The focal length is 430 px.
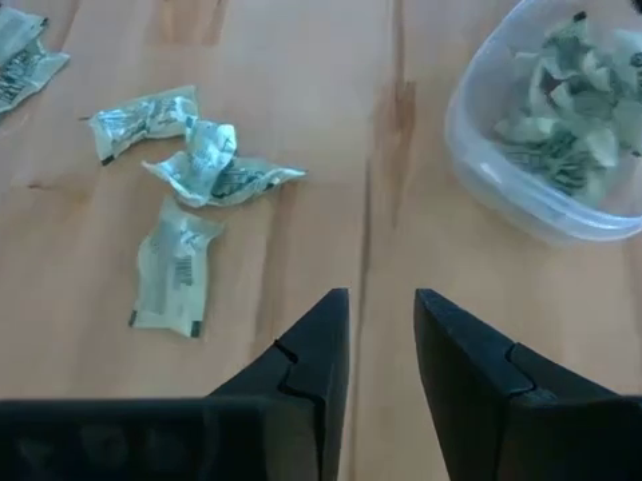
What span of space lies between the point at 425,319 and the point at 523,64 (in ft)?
0.519

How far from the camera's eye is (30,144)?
0.745ft

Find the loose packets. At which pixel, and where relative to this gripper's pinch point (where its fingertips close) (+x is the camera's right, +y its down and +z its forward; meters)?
[198,169], offset (-0.072, -0.050, 0.090)

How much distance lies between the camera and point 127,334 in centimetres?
19.0

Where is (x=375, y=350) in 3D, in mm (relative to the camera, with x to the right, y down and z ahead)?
(23, 46, 181)

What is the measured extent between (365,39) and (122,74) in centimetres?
13.3

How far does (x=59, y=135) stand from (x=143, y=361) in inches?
4.97

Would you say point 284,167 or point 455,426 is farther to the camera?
point 284,167

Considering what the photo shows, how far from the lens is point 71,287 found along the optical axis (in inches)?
7.85

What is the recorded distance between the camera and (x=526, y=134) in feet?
0.635

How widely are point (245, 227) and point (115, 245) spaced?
5.9 centimetres

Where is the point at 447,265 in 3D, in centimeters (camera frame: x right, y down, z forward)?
(5.7, 1.1, 19.2)

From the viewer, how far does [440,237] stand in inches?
7.75

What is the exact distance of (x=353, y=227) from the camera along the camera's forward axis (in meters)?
0.201

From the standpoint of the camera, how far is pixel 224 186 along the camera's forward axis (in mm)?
204

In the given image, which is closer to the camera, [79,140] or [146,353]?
[146,353]

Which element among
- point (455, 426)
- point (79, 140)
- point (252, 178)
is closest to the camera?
point (455, 426)

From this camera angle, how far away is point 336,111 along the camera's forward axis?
22.4cm
